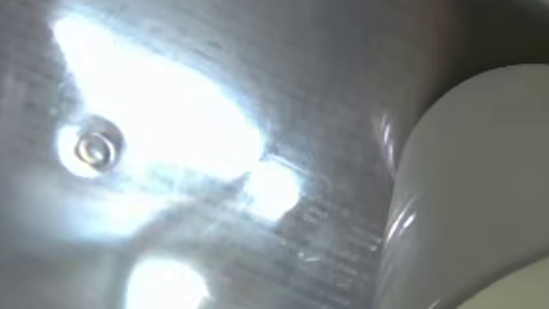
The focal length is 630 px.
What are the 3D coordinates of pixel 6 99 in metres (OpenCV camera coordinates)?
(-0.065, -0.014, 0.163)

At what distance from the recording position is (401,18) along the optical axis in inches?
5.53

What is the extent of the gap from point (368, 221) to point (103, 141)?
70 millimetres

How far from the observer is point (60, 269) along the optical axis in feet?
0.603

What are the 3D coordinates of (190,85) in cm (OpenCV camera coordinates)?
(-2.0, -1.7, 15.5)

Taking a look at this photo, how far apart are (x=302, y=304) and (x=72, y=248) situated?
64 mm

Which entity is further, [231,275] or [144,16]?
[231,275]

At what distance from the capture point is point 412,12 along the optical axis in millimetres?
140

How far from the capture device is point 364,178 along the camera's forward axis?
0.159 metres

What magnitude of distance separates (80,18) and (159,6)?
0.019 m

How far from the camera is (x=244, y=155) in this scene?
160 millimetres

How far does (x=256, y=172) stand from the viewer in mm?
162

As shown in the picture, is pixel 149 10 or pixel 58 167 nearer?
pixel 149 10

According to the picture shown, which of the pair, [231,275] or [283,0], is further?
[231,275]

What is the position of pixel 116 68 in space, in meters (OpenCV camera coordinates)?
(-0.037, -0.021, 0.155)

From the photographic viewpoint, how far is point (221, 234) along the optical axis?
0.562 ft

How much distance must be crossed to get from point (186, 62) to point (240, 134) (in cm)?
2.2

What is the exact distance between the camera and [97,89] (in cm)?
15.8

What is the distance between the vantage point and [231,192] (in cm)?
16.5

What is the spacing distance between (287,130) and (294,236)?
31 mm

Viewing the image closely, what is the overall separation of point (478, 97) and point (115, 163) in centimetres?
9.2
